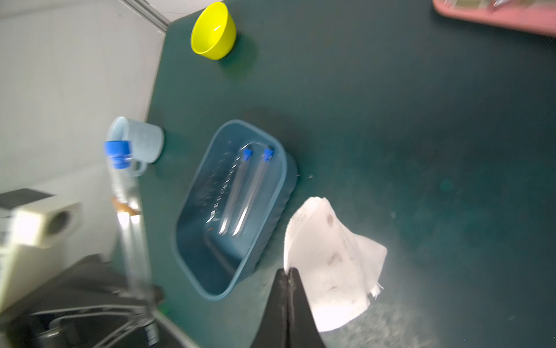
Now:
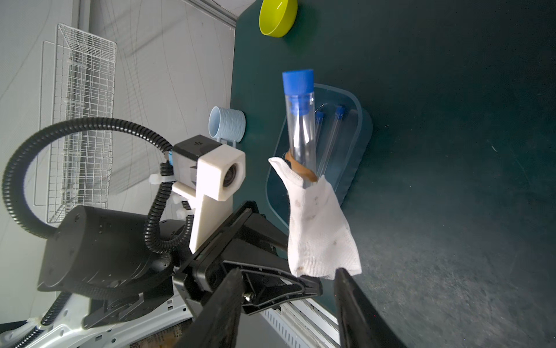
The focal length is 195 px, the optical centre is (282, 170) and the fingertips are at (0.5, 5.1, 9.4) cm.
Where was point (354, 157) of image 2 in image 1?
[277, 205]
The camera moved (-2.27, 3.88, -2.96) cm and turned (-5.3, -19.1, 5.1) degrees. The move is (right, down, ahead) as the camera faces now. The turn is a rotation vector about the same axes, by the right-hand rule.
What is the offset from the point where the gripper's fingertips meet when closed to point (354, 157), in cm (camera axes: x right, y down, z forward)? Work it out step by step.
Same point in image 1: (277, 205)
Lens distortion: small, but non-square pixels can throw off triangulation
Estimated depth ≈ 30.0 cm
Right of the camera = (x - centre x) * depth / focal length = (354 - 282) * 30.0 / 195 = 11.1 cm
Down from the camera = (y - centre y) * depth / focal length = (157 - 170) * 30.0 / 195 = -2.0 cm
From the fingertips = (right, down, depth) - fingertips = (11.1, -2.0, 30.0) - (0.5, 5.1, 9.4) = (10.6, -7.1, 20.6) cm
Between the fingers? no
